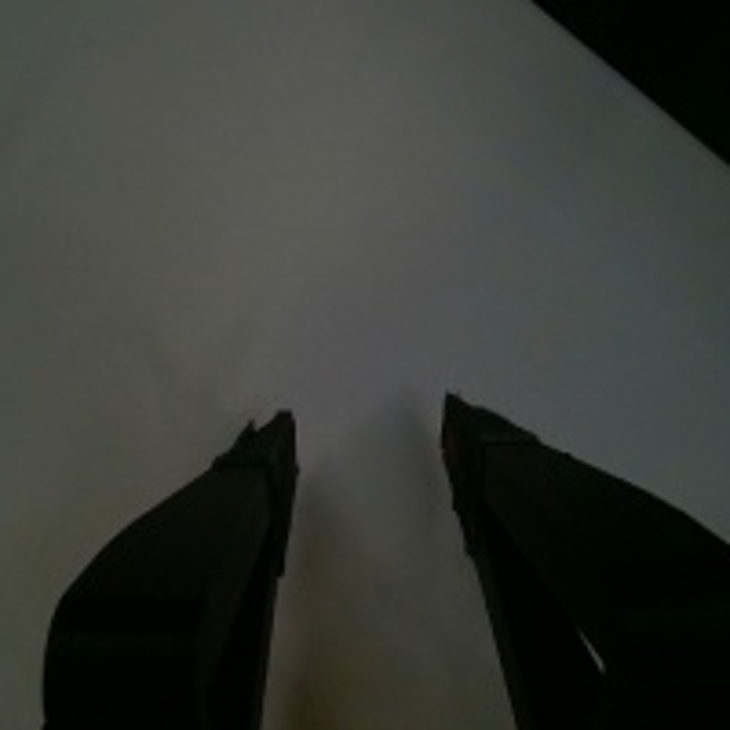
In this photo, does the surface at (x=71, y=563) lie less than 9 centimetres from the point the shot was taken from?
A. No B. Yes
A

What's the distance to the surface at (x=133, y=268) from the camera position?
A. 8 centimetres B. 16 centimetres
B

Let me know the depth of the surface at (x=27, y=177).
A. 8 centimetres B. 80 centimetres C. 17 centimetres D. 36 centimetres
C

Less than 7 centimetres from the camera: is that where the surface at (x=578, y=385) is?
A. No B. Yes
A

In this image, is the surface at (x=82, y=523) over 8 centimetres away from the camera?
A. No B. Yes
B

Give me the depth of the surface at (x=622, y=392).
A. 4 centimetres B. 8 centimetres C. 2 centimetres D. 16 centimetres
D

